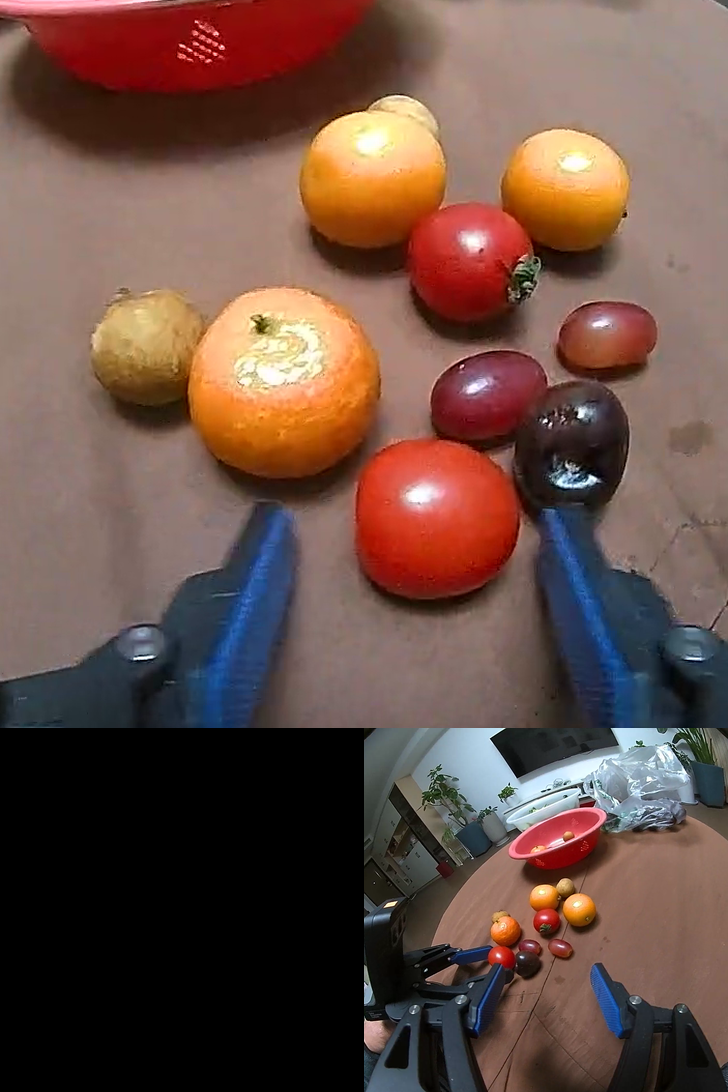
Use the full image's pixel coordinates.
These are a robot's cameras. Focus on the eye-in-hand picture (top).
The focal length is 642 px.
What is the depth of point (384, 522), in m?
0.110
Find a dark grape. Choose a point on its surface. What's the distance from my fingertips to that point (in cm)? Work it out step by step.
Where the fingertips would meet: at (414, 527), depth: about 13.1 cm
Dark grape: at (573, 443), depth: about 12.5 cm
Forward = object depth - fingertip depth = 12.5 - 13.1 = -0.6 cm
Right of the fingertips: about 3.2 cm
Down from the fingertips: about -1.8 cm
Straight-line distance = sqrt(forward^2 + right^2 + down^2) = sqrt((-0.6)^2 + 3.2^2 + (-1.8)^2) = 3.7 cm
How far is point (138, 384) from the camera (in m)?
0.130
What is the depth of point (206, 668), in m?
0.074
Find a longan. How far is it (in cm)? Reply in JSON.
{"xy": [146, 344], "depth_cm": 12.8}
